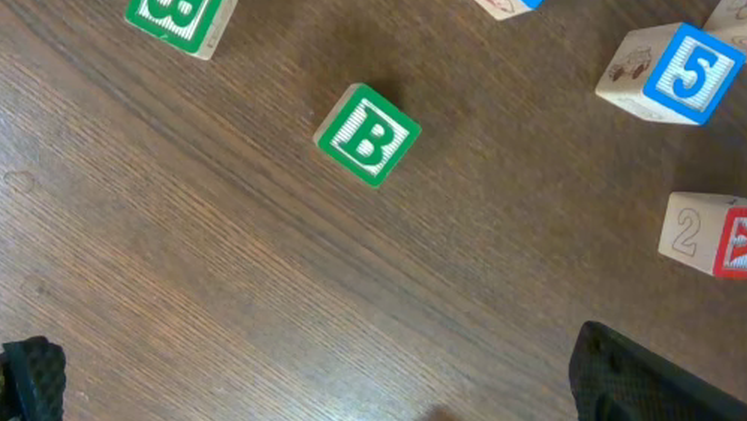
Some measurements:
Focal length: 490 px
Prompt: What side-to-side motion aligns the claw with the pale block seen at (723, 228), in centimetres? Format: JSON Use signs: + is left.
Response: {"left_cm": -17.4}

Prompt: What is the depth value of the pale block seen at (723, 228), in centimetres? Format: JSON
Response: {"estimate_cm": 19.8}

